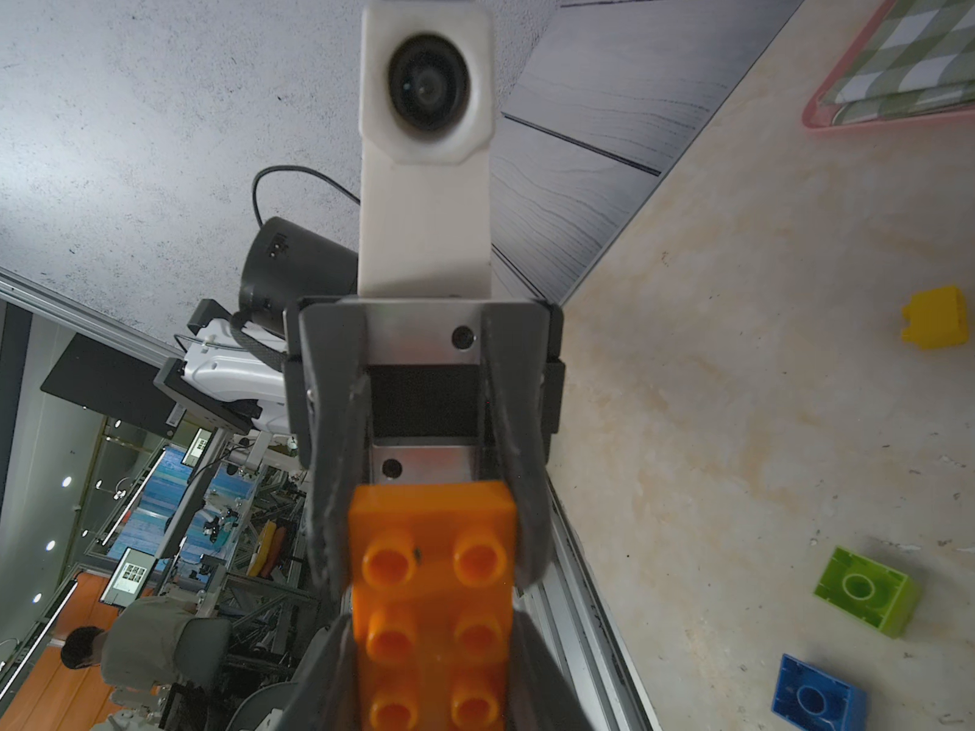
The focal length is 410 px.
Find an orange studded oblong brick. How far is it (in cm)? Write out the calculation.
Position in the image: (434, 536)
Opposite edges: (352, 606), (511, 606)
Size in pixels = 511 - 352 = 159 px
Real size ~ 2.9 cm
Depth = focal length * real size / size in pixels = 410 * 2.9 / 159 = 7.5 cm
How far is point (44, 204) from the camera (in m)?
0.565
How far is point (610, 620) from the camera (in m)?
0.362
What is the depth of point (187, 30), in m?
0.484
